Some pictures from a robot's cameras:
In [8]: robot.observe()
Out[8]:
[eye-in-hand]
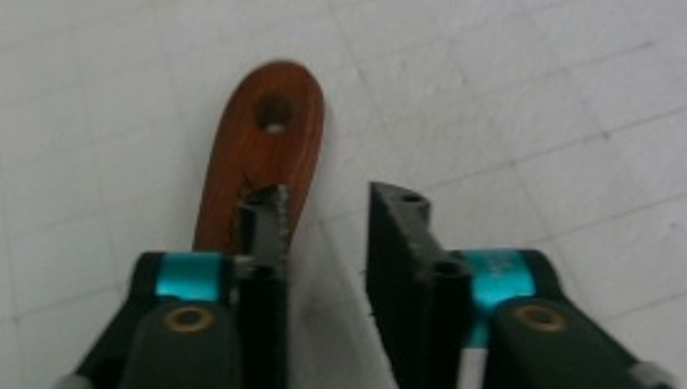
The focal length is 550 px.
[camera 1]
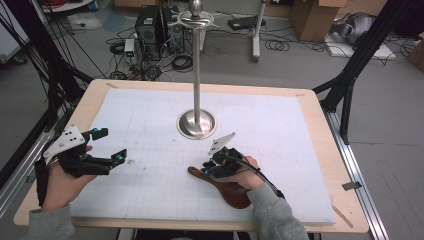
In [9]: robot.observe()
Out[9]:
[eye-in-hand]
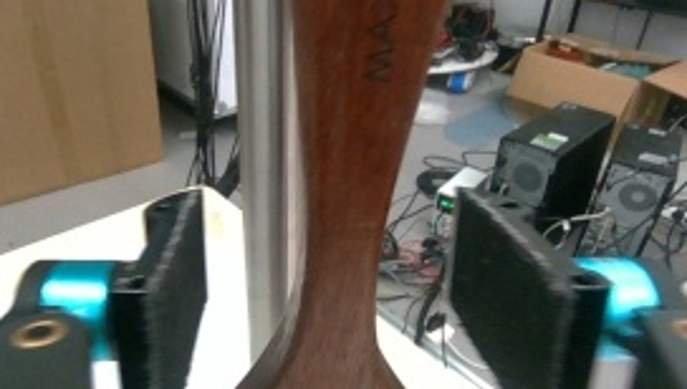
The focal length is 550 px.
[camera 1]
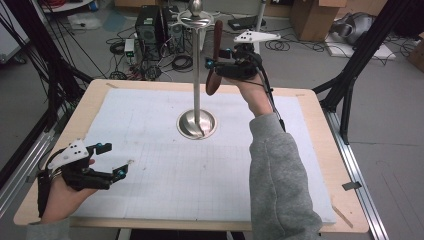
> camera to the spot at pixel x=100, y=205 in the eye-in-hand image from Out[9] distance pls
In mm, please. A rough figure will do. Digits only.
1746
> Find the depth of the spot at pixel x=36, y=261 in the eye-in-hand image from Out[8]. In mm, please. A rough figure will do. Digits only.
120
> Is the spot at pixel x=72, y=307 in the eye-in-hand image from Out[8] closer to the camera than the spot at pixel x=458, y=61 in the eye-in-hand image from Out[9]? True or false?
true
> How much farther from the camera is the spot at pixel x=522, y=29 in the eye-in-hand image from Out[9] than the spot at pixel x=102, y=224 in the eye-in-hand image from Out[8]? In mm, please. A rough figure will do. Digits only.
3157
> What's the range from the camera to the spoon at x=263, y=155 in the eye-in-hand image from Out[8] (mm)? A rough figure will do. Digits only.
117
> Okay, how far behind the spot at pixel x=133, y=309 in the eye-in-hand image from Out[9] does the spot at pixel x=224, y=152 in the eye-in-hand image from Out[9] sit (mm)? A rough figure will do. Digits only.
1978
